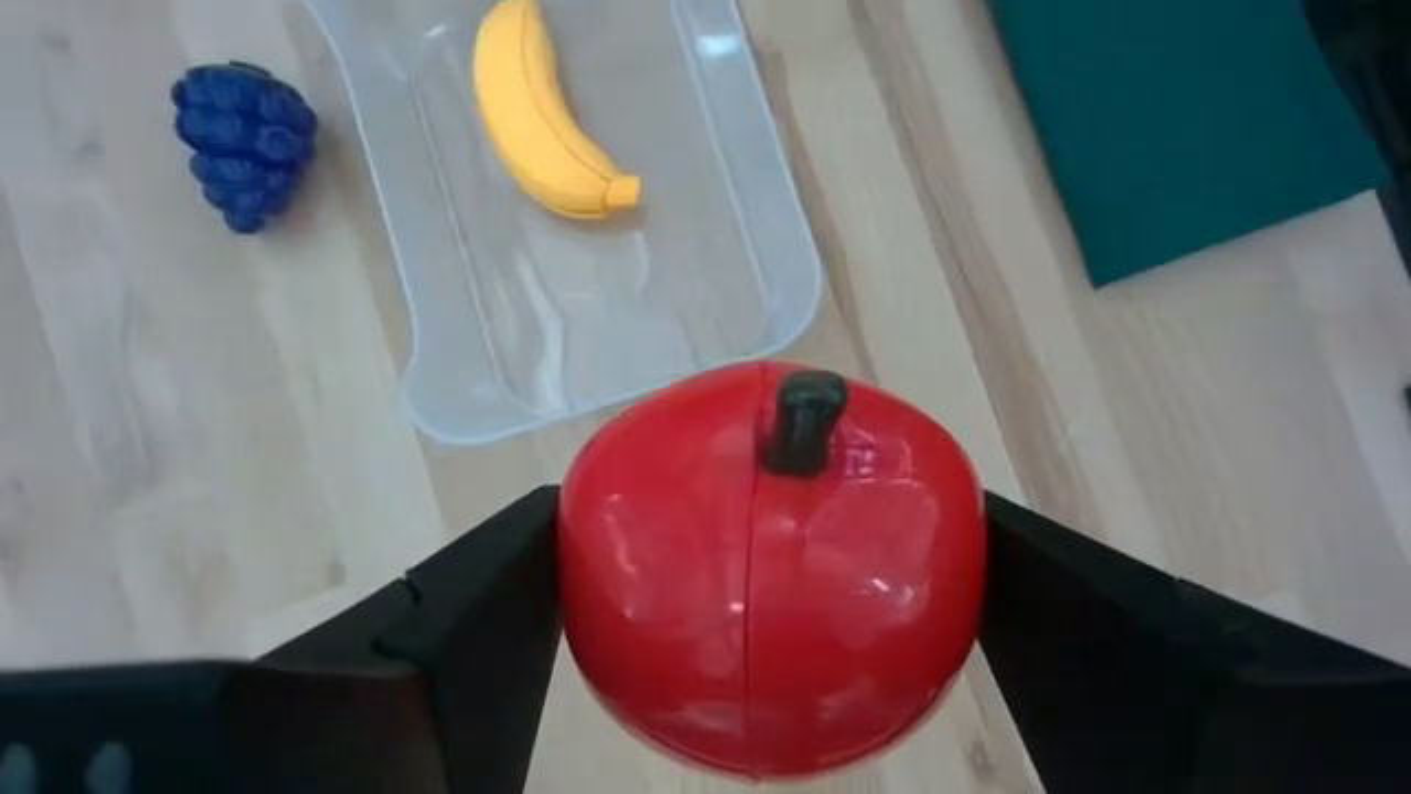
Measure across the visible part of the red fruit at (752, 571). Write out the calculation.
Physical size ≈ 5.1 cm
Edge pixels: (561, 571), (984, 571)
Apparent size = 984 - 561 = 423 px
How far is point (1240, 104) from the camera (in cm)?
27.6
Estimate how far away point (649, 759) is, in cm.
28.6
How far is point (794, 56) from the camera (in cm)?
29.7
